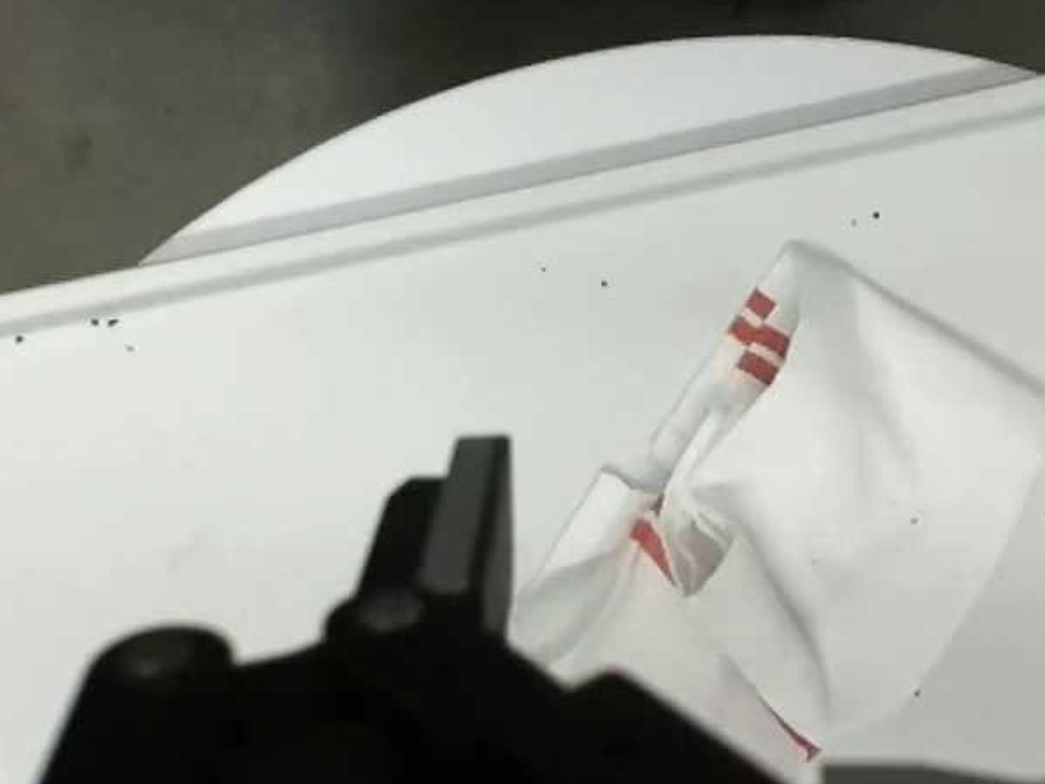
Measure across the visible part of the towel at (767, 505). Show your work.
Actual span ~ 16.4 cm
Edge pixels: (658, 431), (954, 634)
Span in the image = sqrt((954 - 658)**2 + (634 - 431)**2) = 359 px
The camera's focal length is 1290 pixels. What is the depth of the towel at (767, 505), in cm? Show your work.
Distance = focal length * actual span / span in the image = 1290 * 16.4 / 359 = 58.9 cm
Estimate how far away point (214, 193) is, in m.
1.388
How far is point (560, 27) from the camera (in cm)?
138.1
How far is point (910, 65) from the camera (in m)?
0.593
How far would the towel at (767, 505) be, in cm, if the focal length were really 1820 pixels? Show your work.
Distance = focal length * actual span / span in the image = 1820 * 16.4 / 359 = 83.1 cm
